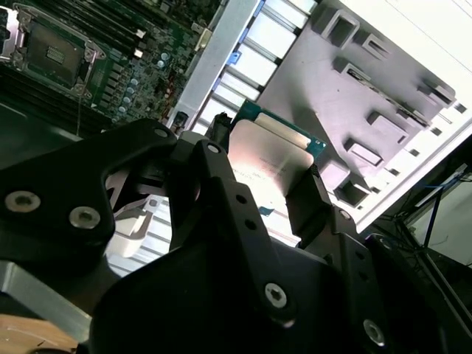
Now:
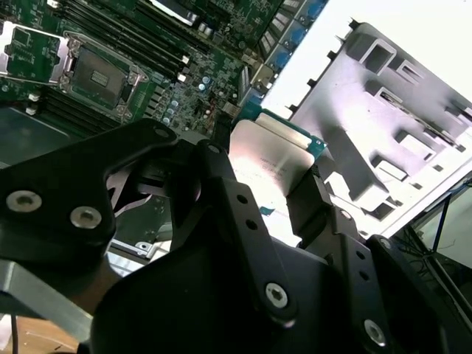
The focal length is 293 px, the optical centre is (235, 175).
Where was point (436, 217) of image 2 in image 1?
[428, 212]
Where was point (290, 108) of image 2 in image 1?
[257, 88]
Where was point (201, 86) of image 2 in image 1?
[160, 63]
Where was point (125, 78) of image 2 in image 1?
[81, 55]
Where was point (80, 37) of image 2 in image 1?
[31, 11]
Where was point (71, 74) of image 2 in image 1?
[24, 51]
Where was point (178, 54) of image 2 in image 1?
[133, 27]
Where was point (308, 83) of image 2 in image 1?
[275, 62]
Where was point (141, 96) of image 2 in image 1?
[99, 74]
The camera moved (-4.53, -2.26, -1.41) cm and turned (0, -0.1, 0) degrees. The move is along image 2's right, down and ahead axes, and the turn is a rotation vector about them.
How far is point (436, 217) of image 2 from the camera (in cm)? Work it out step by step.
Match in image 1: (428, 212)
Lens distortion: small
With the camera's turn undone = (428, 212) rotated by (0, 0.1, 0) degrees = (429, 212)
Parallax in x = 429 - 436 = -7 px, too small to triangulate
Depth by eye: about 134.9 cm
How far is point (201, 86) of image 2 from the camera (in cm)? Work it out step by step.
Match in image 1: (160, 63)
Lens distortion: small
With the camera's turn undone = (160, 63) rotated by (0, 0.1, 0) degrees = (161, 63)
Parallax in x = 161 - 201 = -40 px
Pixels from centre = 161 - 235 = -74 px
Depth = (focal length * move right - pixels from centre * move ahead) / parallax = (293 * (-4.53) - (-74) * (-1.41)) / (-40) = (-1327.29 - 104.34) / (-40) = -1431.63 / (-40) = 35.8 cm
